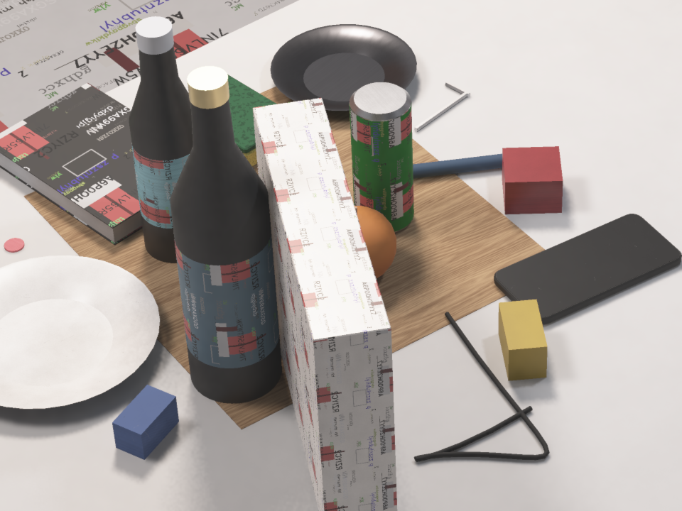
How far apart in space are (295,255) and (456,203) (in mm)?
396

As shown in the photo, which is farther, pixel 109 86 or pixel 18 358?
pixel 109 86

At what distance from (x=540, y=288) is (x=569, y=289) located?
0.024 meters

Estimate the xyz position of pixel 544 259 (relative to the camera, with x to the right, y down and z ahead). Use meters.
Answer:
(0.176, 0.003, 1.903)

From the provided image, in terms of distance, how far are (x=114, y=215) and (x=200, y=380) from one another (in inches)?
8.90

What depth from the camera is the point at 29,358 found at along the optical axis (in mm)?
1840

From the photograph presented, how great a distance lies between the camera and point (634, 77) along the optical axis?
6.922 feet

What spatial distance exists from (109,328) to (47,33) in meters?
1.625

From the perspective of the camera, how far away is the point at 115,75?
3.323 m

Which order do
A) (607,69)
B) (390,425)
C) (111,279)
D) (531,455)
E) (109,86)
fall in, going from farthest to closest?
(109,86) > (607,69) > (111,279) > (531,455) > (390,425)

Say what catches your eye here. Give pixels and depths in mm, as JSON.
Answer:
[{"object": "coin", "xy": [14, 245], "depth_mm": 1956}]

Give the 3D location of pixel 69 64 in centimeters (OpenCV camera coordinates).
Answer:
(-41.2, -29.0, 334.9)

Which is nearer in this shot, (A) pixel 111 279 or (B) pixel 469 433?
(B) pixel 469 433

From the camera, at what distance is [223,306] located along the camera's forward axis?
1726mm

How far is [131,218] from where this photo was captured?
195.4 centimetres

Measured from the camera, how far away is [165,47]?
70.87 inches

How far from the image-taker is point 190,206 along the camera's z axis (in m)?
1.675

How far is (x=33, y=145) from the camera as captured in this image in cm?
203.2
